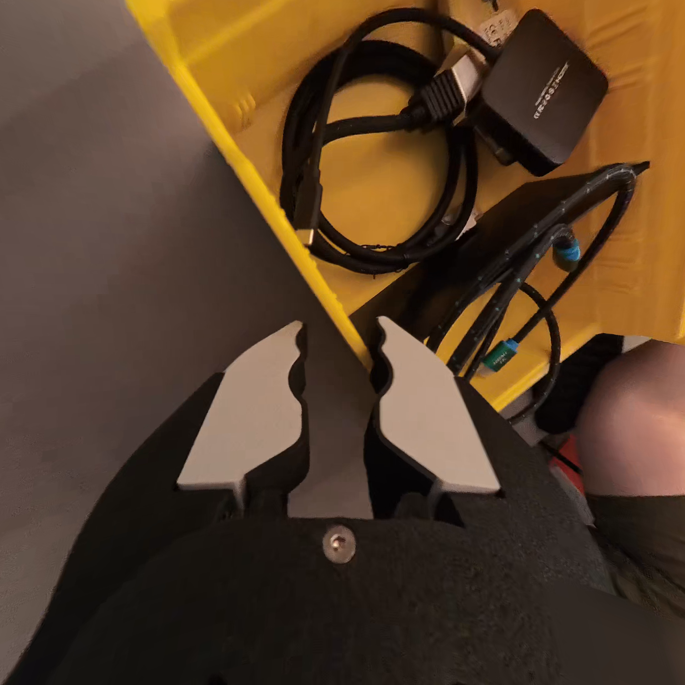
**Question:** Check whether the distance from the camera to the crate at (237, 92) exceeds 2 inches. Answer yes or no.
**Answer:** Yes

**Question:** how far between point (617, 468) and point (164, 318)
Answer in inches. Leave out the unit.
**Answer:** 19.1

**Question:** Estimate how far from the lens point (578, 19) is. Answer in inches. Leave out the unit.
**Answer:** 5.9

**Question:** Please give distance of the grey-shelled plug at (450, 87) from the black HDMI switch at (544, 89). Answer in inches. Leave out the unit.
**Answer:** 1.9

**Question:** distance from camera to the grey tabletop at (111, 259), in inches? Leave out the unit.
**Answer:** 6.2

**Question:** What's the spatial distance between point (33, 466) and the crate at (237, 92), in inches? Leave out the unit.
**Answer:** 9.8

